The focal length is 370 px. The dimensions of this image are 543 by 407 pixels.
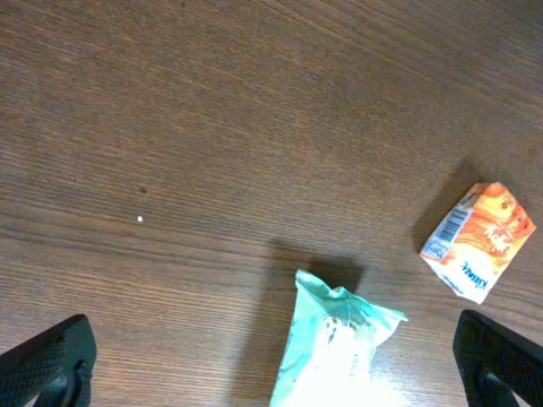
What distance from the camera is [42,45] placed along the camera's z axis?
0.189 m

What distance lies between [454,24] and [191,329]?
27.4cm

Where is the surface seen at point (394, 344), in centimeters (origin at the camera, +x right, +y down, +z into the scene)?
(9.4, 10.8, 27.9)

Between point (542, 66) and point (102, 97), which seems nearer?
point (102, 97)

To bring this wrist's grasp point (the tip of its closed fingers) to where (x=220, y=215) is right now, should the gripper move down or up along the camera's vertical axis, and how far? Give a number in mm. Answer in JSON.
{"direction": "up", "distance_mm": 27}

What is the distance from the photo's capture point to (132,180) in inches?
8.28

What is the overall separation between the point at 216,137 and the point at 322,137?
69 millimetres

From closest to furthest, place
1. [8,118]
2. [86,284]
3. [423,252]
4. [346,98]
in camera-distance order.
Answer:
[8,118], [86,284], [346,98], [423,252]

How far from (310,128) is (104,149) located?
0.404 ft

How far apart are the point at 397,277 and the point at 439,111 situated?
12.5cm

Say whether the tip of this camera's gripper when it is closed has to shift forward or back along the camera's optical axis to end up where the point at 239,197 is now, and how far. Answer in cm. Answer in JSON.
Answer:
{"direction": "forward", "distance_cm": 13.4}

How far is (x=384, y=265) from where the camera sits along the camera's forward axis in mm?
266

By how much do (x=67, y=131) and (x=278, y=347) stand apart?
0.187 metres

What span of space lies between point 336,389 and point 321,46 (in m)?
0.212

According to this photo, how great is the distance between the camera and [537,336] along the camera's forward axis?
0.324 meters

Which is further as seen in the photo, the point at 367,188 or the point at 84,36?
the point at 367,188

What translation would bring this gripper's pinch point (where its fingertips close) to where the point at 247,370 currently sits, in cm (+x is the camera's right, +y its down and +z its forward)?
(-1.7, 7.9, 15.2)

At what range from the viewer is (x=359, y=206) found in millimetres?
254

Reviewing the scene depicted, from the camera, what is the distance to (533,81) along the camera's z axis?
0.282m

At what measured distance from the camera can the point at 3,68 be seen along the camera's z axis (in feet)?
0.610

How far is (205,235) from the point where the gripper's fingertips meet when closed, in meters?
0.138

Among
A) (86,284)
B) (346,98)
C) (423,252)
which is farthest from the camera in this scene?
(423,252)

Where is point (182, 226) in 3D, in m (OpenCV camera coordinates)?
(-0.053, 0.014, 0.222)

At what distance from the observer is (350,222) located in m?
0.253

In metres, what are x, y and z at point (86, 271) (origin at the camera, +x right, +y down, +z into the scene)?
(-0.105, 0.039, 0.210)

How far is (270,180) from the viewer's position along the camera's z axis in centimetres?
23.3

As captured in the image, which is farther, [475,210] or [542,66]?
[542,66]
